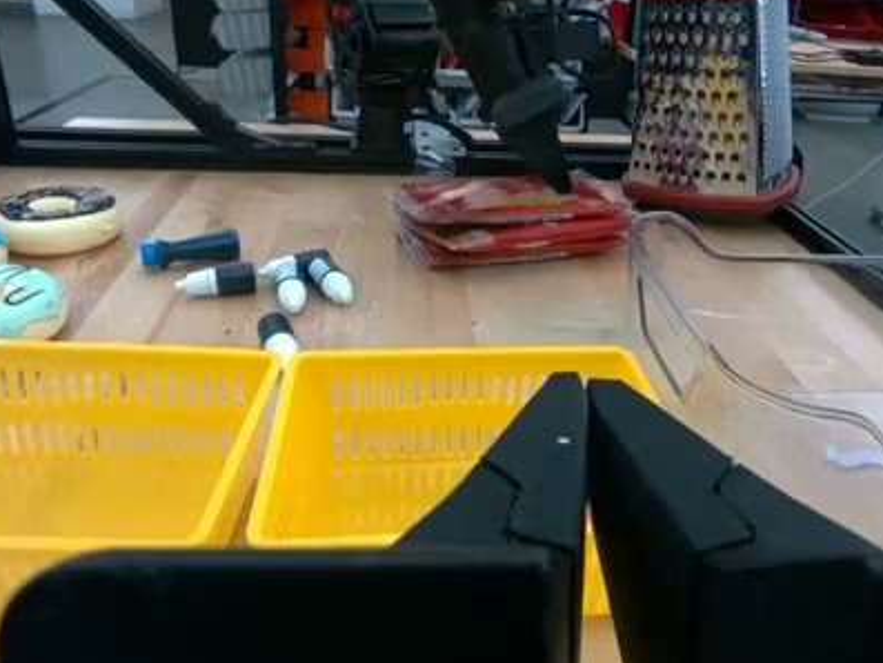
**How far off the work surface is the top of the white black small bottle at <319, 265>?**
Roughly 1.8 centimeters

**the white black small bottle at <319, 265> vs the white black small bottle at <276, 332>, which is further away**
The white black small bottle at <319, 265>

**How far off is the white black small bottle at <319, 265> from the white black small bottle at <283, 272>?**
Roughly 2.4 centimeters

